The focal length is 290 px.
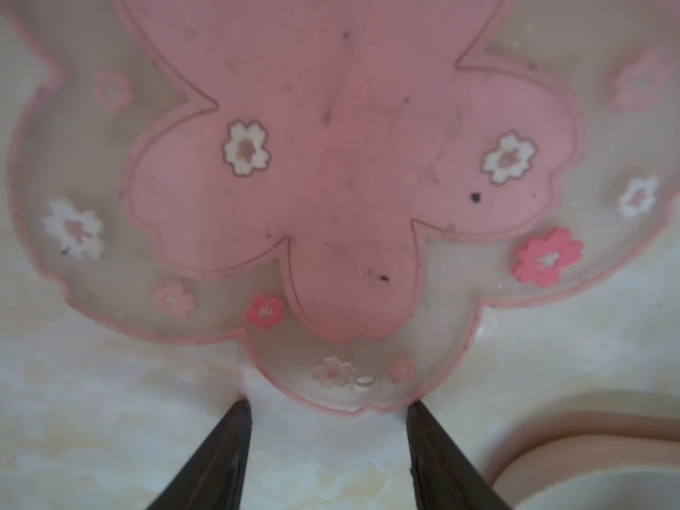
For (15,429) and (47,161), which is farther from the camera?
(15,429)

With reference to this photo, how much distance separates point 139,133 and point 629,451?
0.515 ft

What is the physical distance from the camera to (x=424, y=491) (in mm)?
82

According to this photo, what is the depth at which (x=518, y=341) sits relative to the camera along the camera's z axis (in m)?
0.086

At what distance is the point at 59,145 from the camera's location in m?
0.059

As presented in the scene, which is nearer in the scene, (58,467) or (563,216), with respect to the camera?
(563,216)

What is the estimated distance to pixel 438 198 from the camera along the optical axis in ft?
0.221

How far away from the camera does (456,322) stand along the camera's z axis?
0.269 feet

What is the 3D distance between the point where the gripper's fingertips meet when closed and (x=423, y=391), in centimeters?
3.1

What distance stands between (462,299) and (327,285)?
37mm

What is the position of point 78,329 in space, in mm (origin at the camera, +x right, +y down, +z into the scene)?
(-74, 20, 78)

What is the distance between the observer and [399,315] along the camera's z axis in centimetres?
8.0

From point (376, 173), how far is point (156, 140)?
0.048m

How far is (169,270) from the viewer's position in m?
0.072

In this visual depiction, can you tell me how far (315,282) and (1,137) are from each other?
0.075m

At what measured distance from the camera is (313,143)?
0.201 ft

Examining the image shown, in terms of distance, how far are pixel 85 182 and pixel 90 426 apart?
8.1 cm

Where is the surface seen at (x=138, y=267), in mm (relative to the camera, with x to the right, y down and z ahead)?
(-52, 3, 72)

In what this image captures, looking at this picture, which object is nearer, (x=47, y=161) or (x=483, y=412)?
(x=47, y=161)

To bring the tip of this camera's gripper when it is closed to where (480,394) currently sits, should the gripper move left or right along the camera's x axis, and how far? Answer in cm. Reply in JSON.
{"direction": "right", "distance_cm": 4.9}

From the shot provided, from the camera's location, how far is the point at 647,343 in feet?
0.287

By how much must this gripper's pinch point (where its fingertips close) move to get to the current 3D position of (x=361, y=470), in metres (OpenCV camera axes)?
(0.011, 0.026, 0.012)

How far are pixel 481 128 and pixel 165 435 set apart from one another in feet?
0.421

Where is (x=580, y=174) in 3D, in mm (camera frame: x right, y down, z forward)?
(54, -17, 66)

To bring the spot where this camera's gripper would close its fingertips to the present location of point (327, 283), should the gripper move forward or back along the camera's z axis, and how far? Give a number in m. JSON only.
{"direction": "back", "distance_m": 0.021}
